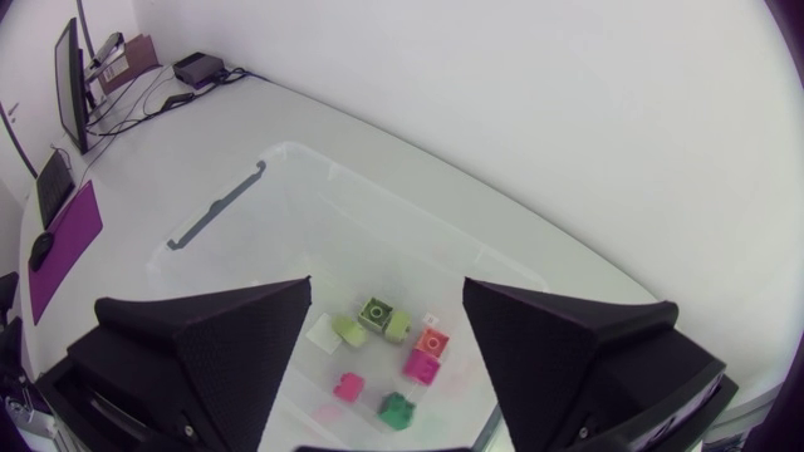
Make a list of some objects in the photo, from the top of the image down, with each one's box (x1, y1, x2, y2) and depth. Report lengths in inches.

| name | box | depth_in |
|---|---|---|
| clear plastic bin | [148, 142, 549, 449] | 12.3 |
| green toy block | [358, 298, 393, 334] | 12.9 |
| green toy block | [384, 310, 411, 343] | 11.8 |
| green toy block | [332, 315, 367, 348] | 12.1 |
| red toy block | [415, 328, 450, 358] | 12.1 |
| pink toy block | [403, 349, 441, 385] | 11.5 |
| pink toy block | [333, 373, 364, 403] | 9.9 |
| green toy block | [378, 392, 416, 431] | 9.5 |

